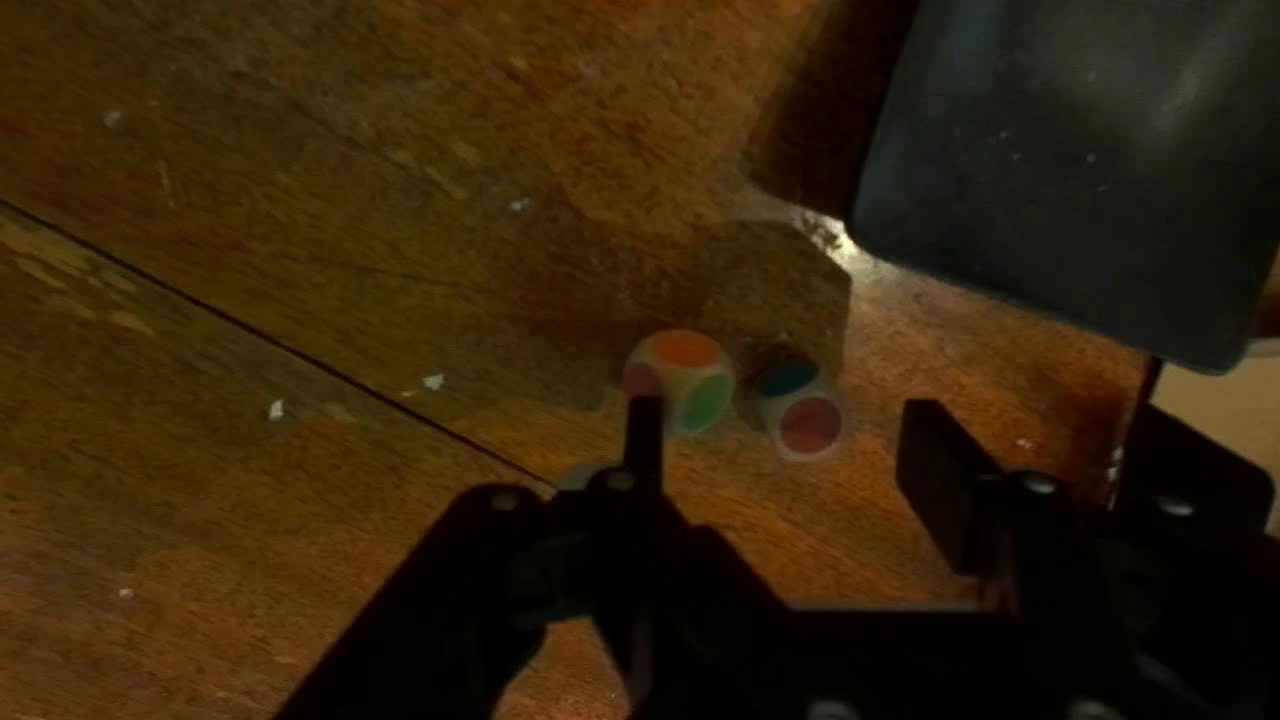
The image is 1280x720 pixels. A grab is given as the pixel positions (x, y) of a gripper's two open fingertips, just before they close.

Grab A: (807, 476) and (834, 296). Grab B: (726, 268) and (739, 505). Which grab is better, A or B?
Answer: A

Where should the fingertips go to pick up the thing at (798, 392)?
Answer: [[774, 467], [800, 305]]

